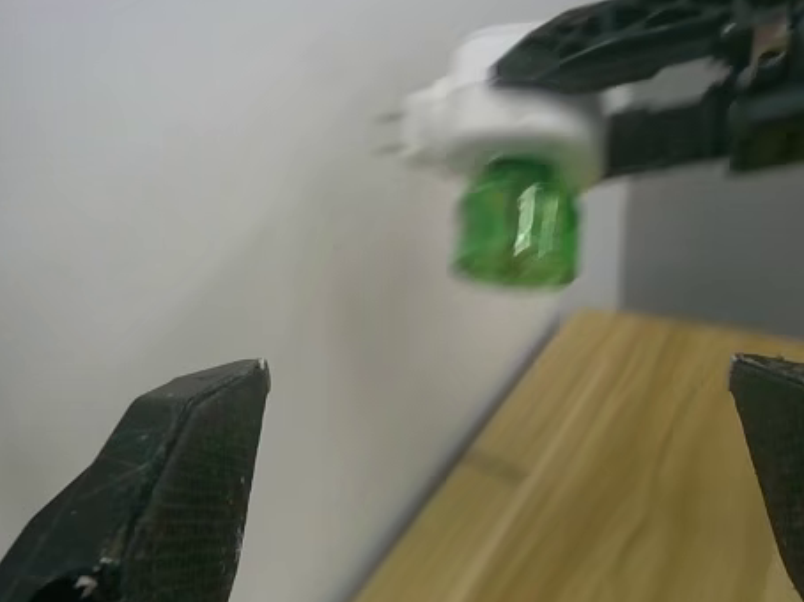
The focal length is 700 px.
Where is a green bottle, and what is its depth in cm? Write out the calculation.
Location: (519, 238)
Edge pixels: (517, 156), (517, 285)
Apparent span = 285 − 156 = 129 px
True span ≈ 4.1 cm
Distance from the camera = focal length × true span / apparent span = 700 × 4.1 / 129 = 22.2 cm
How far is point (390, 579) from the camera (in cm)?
37.0
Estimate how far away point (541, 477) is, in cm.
42.2
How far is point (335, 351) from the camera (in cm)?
32.3
